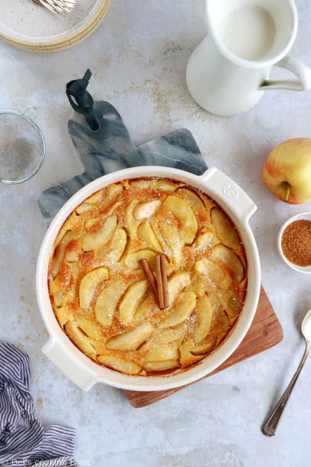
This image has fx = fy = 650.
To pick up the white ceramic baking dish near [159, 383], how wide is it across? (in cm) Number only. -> 28.2
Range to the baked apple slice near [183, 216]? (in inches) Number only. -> 33.6
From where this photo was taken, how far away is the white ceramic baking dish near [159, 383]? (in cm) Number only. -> 83.1
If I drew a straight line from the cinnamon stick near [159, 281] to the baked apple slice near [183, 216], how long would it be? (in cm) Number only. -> 9.3
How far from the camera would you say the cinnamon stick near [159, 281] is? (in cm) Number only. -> 82.8
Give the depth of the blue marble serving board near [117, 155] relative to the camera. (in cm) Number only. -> 90.1
